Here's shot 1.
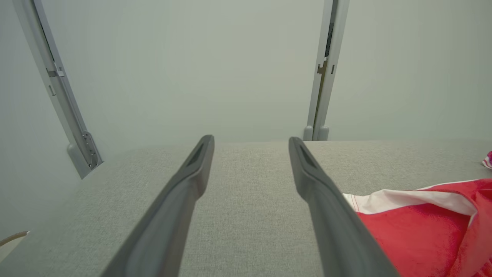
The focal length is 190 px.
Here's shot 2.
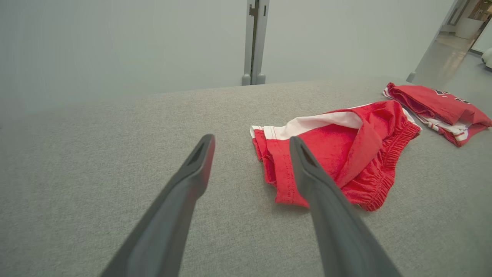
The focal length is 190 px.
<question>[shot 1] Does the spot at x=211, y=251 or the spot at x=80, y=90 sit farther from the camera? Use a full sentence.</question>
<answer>Checking the spot at x=211, y=251 against the spot at x=80, y=90, the farther from the camera turns out to be the spot at x=80, y=90.</answer>
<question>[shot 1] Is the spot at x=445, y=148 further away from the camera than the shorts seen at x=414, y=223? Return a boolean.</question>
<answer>True</answer>
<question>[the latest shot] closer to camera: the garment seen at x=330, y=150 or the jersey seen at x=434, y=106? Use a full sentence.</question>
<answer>For the garment seen at x=330, y=150 versus the jersey seen at x=434, y=106, closer to the camera is the garment.</answer>
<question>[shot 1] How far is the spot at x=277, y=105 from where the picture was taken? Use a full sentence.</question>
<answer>The scene depth at the spot at x=277, y=105 is 31.4 inches.</answer>
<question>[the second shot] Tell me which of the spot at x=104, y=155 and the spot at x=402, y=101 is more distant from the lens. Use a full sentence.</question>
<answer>Comparing how far the spot at x=104, y=155 and the spot at x=402, y=101 are from the camera, the farther is the spot at x=402, y=101.</answer>
